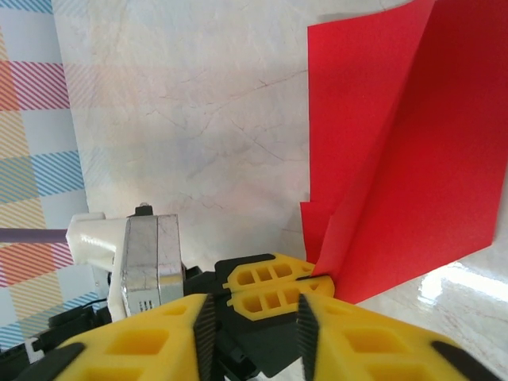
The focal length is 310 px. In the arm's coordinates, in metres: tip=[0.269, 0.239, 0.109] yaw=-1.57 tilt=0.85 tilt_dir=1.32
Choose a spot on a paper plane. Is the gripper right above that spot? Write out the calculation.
Paper plane: pixel (397, 143)
Going straight down, the gripper lands at: (400, 224)
Error right in the picture ≈ -0.005 m
Error up in the picture ≈ 0.040 m
Picture right, in the arm's axes = (cos(yaw), sin(yaw)) = (cos(-1.57), sin(-1.57)) = (0.001, -1.000)
Picture up, in the arm's axes = (-sin(yaw), cos(yaw)) = (1.000, 0.001)
Move = error right · picture right + error up · picture up = -0.005 · (0.001, -1.000) + 0.040 · (1.000, 0.001) = (0.040, 0.005) m
Target = tip + move = (0.269, 0.239) + (0.040, 0.005) = (0.309, 0.244) m
Length of the move = √(0.040² + 0.005²) = 0.040 m
Lined up (within 0.02 m)? 0.040 ≥ 0.02, so no
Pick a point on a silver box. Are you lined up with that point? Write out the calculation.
Silver box: pixel (146, 262)
Going straight down, the gripper lands at: (400, 224)
Error right in the picture ≈ -0.054 m
Error up in the picture ≈ -0.002 m
Picture right, in the arm's axes = (cos(yaw), sin(yaw)) = (cos(-1.57), sin(-1.57)) = (0.001, -1.000)
Picture up, in the arm's axes = (-sin(yaw), cos(yaw)) = (1.000, 0.001)
Move = error right · picture right + error up · picture up = -0.054 · (0.001, -1.000) + (-0.002) · (1.000, 0.001) = (-0.002, 0.054) m
Target = tip + move = (0.269, 0.239) + (-0.002, 0.054) = (0.267, 0.293) m
Length of the move = √((-0.002)² + 0.054²) = 0.054 m
Lined up (within 0.02 m)? 0.054 ≥ 0.02, so no
